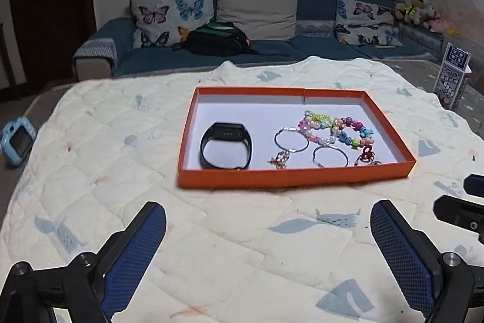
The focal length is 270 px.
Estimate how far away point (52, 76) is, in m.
1.83
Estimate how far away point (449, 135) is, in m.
0.40
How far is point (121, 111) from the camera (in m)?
0.42
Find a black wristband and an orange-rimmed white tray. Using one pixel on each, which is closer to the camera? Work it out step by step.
Black wristband: at (221, 131), depth ≈ 36.0 cm
Orange-rimmed white tray: at (265, 109), depth ≈ 44.0 cm
Comparison: 36.0 < 44.0
Closer to the camera: black wristband
